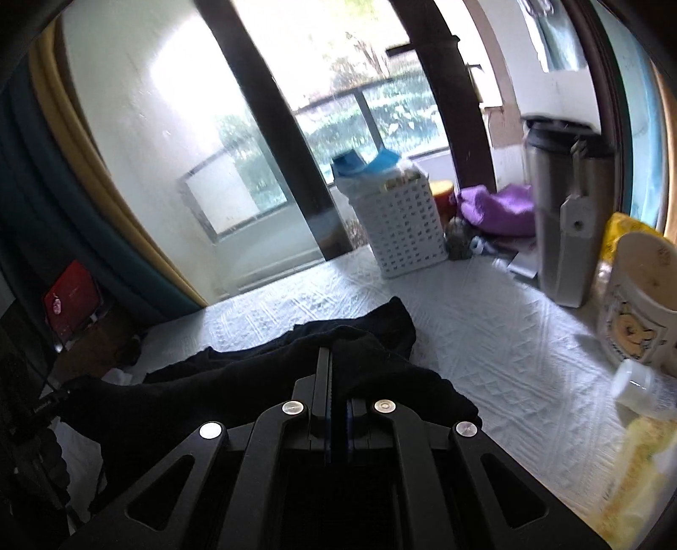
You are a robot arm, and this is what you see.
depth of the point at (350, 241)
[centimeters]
51.7

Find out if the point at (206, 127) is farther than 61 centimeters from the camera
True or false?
false

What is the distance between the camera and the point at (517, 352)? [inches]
7.2

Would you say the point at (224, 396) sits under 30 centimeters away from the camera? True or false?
true

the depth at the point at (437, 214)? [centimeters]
28.8

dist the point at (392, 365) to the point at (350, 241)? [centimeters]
41.9

